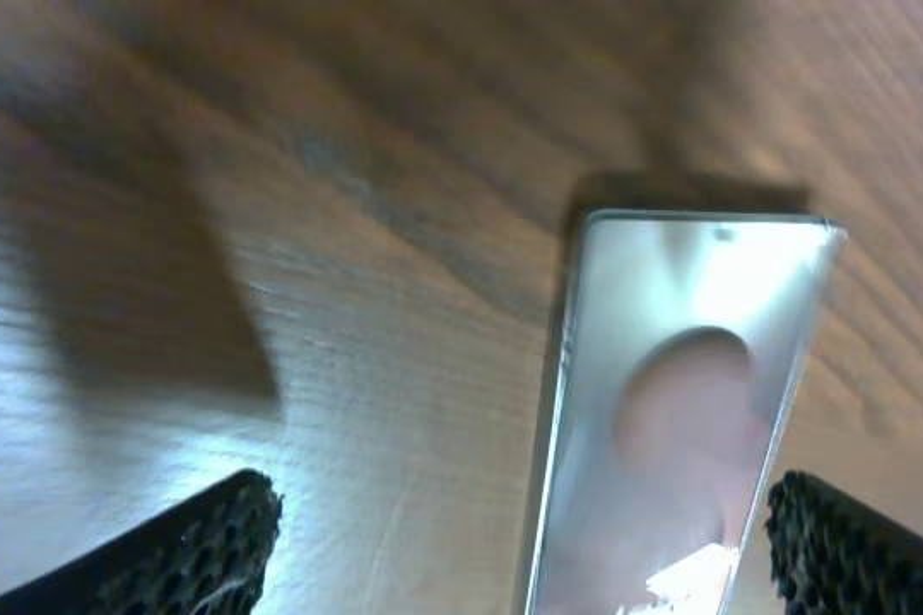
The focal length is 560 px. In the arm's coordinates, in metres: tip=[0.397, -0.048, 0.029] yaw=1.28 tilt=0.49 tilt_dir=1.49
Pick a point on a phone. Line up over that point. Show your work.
Phone: pixel (681, 339)
Spot straight below the gripper: (450, 408)
Error right in the picture ≈ 0.057 m
Error up in the picture ≈ 0.010 m
Picture right, in the arm's axes = (cos(yaw), sin(yaw)) = (cos(1.28), sin(1.28)) = (0.287, 0.958)
Picture up, in the arm's axes = (-sin(yaw), cos(yaw)) = (-0.958, 0.287)
Move = error right · picture right + error up · picture up = 0.057 · (0.287, 0.958) + 0.010 · (-0.958, 0.287) = (0.007, 0.057) m
Target = tip + move = (0.397, -0.048) + (0.007, 0.057) = (0.404, 0.009) m
Length of the move = √(0.007² + 0.057²) = 0.057 m
Already lined up (within 0.02 m)? 0.057 ≥ 0.02, so no
